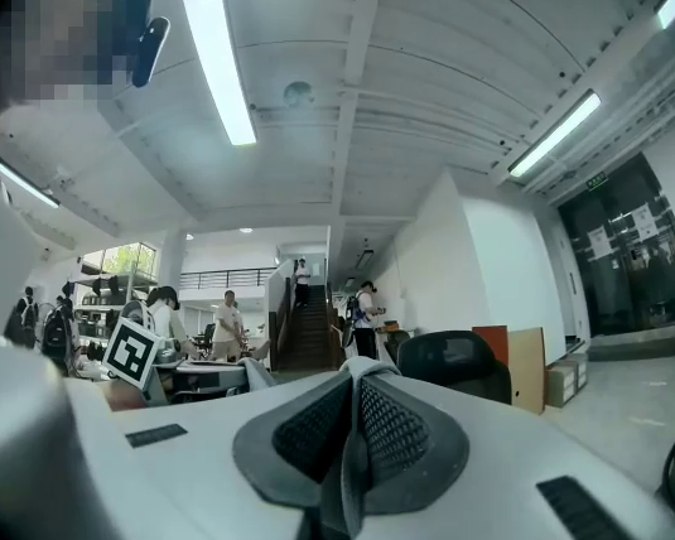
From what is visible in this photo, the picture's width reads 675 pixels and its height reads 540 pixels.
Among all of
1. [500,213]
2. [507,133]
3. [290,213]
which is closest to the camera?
[507,133]

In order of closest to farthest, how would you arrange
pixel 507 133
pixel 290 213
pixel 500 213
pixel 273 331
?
1. pixel 507 133
2. pixel 500 213
3. pixel 290 213
4. pixel 273 331

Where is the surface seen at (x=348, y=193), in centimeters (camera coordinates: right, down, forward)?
(14.6, -106.6, 256.4)

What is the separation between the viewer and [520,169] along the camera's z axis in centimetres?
132.3

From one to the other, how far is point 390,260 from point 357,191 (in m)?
1.998

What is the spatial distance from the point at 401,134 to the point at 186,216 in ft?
10.218

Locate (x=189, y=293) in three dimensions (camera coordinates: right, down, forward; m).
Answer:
(-6.664, 0.985, 7.539)

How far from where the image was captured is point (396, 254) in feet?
12.149

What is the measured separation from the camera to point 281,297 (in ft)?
18.017

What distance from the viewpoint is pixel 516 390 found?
1069 mm

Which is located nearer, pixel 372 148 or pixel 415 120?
pixel 415 120

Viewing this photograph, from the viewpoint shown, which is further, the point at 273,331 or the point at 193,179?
the point at 273,331

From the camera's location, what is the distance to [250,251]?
318.68 inches

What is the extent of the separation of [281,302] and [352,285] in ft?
7.609

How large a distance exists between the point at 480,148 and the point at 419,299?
229.0cm

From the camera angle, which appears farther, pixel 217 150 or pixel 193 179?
pixel 193 179

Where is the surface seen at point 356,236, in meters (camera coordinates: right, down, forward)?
(0.376, -0.680, 3.816)

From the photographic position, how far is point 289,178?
2224mm

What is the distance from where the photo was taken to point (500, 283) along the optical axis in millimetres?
1546

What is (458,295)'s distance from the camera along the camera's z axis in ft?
6.301

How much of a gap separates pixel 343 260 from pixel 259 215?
2.745m

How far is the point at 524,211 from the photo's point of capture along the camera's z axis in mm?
1921

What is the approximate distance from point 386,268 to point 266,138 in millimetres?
3505
